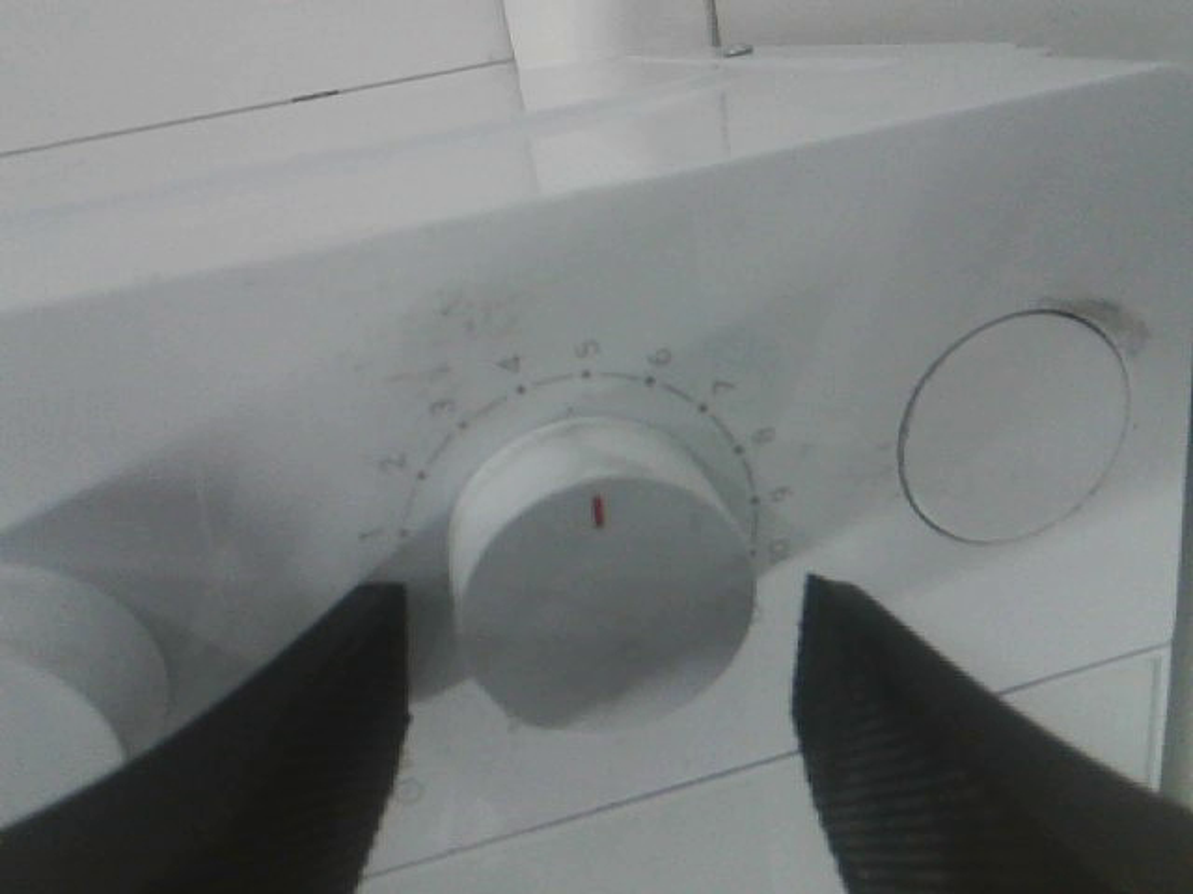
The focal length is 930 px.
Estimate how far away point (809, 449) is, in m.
0.13
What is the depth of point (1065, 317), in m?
0.13
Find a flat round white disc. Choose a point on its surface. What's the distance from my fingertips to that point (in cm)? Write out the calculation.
Where the fingertips would meet: at (598, 652), depth ≈ 12.0 cm
Flat round white disc: at (1016, 429), depth ≈ 13.4 cm
Forward = object depth - fingertip depth = 13.4 - 12.0 = 1.4 cm
Right of the fingertips ≈ 6.0 cm
Down from the fingertips ≈ -2.9 cm
Distance = sqrt(forward^2 + right^2 + down^2) = sqrt(1.4^2 + 6.0^2 + (-2.9)^2) = 6.8 cm
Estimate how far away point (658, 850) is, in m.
0.15
